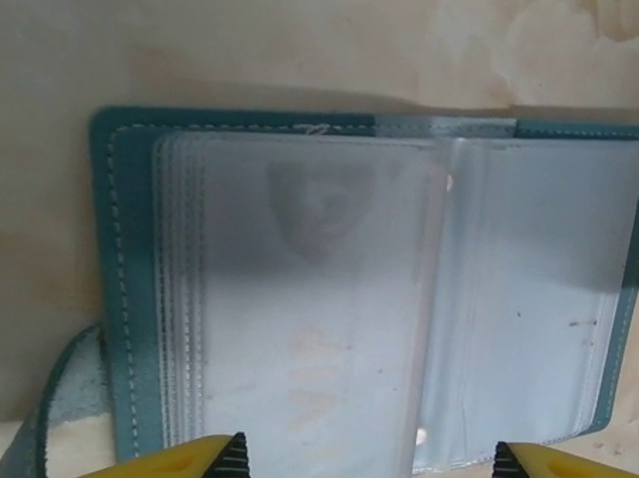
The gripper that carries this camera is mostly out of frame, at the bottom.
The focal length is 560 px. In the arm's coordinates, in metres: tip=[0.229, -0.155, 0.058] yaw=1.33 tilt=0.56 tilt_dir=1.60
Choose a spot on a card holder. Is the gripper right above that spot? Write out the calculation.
Card holder: pixel (391, 301)
Spot straight below the gripper: (285, 371)
Gap right in the image ~ 0.027 m
Gap up in the image ~ 0.012 m
Image right, in the arm's axes = (cos(yaw), sin(yaw)) = (cos(1.33), sin(1.33)) = (0.238, 0.971)
Image up, in the arm's axes = (-sin(yaw), cos(yaw)) = (-0.971, 0.238)
Move = gap right * image right + gap up * image up = 0.027 * (0.238, 0.971) + 0.012 * (-0.971, 0.238) = (-0.005, 0.029) m
Target = tip + move = (0.229, -0.155) + (-0.005, 0.029) = (0.224, -0.126) m
Length of the move = sqrt((-0.005)**2 + 0.029**2) = 0.029 m
Lined up (within 0.02 m)? 0.029 >= 0.02, so no
